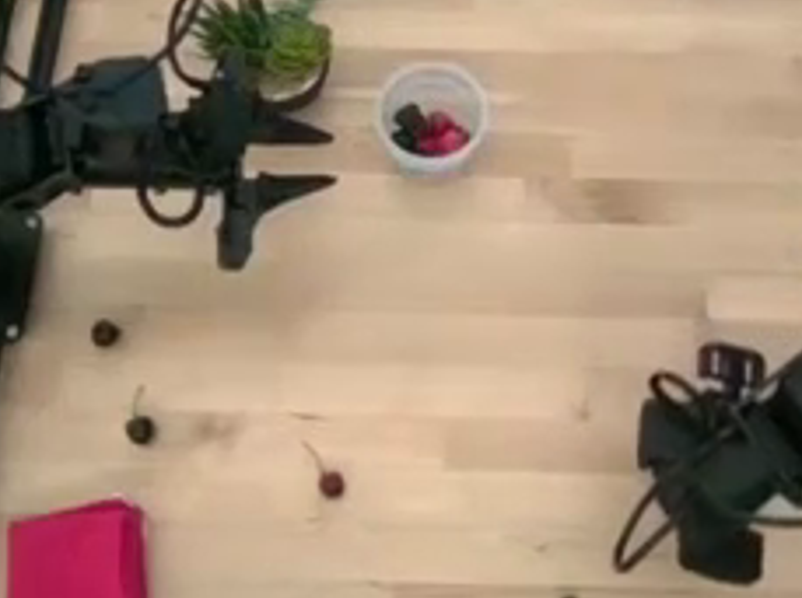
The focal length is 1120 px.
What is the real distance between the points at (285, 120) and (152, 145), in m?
0.116
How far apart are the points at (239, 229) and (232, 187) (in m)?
0.052
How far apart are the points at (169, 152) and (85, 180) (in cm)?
6.9
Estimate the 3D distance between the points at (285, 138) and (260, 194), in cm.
7.2
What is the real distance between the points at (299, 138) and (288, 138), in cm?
0.9
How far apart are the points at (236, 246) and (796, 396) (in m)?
0.422
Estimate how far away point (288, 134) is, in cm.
94.4
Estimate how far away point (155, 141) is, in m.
0.878
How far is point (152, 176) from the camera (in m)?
0.882
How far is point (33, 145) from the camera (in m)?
0.848
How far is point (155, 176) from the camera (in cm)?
88.3
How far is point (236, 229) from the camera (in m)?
0.866
